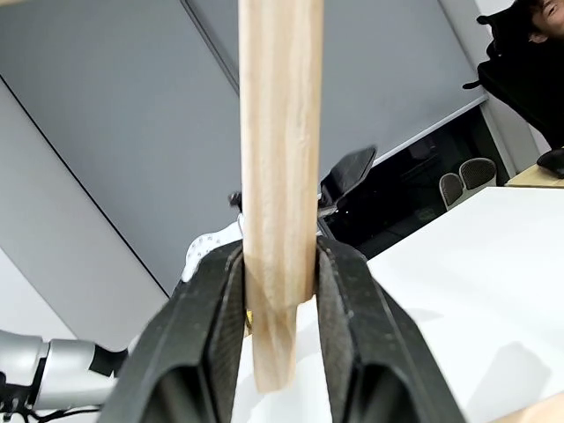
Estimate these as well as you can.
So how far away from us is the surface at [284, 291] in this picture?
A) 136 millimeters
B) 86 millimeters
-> B)
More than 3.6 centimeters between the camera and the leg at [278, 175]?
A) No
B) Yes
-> B)
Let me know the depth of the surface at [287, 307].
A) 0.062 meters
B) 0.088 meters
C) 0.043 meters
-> B)
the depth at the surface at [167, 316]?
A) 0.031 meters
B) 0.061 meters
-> B)
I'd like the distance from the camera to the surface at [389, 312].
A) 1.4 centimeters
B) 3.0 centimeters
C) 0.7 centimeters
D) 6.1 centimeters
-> D)
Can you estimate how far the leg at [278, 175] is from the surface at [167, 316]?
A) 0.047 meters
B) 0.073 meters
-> A)
